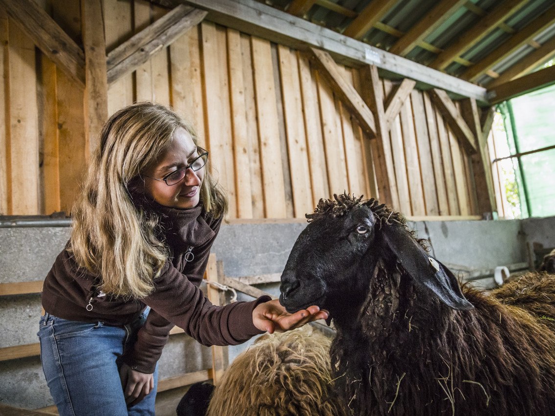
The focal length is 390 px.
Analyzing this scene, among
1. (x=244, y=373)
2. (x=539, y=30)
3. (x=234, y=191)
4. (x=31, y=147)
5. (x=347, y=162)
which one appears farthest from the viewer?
(x=539, y=30)

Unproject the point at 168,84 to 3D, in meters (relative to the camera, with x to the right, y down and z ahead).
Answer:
(-1.25, -1.43, 4.53)

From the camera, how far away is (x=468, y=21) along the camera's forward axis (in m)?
7.07

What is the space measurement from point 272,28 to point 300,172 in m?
1.96

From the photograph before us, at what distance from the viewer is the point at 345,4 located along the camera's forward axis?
591cm

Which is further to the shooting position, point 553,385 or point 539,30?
point 539,30

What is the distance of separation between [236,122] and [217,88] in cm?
47

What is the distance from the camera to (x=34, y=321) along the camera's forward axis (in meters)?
3.00

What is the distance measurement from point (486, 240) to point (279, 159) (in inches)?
172

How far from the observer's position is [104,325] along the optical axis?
1.82 m

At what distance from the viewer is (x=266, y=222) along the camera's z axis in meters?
4.86

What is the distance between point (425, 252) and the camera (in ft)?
5.27

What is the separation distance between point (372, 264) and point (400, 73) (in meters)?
6.10

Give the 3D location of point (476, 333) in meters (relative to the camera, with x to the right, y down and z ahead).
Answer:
(0.82, 0.52, 1.61)

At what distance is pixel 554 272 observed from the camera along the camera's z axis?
11.5 feet

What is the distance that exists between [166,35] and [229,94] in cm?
103

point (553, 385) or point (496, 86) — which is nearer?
point (553, 385)

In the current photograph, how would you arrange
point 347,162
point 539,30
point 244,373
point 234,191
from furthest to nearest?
point 539,30 → point 347,162 → point 234,191 → point 244,373

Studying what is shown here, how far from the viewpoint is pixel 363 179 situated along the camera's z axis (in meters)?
6.49

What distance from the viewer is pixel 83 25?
3.77 metres

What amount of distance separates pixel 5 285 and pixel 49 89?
2050mm

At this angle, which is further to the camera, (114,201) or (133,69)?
(133,69)

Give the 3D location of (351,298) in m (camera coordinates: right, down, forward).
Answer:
(0.31, 0.38, 1.65)
